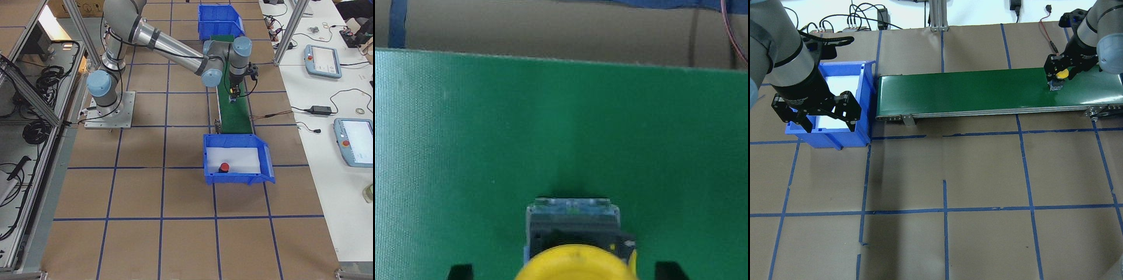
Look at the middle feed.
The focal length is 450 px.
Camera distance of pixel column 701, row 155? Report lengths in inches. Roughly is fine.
7in
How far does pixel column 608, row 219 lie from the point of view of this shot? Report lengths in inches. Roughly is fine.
7in
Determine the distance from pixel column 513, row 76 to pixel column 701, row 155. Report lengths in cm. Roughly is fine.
8cm
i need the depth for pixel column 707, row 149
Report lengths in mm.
188mm
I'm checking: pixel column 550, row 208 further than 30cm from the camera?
No
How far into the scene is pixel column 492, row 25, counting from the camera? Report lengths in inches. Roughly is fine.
10in
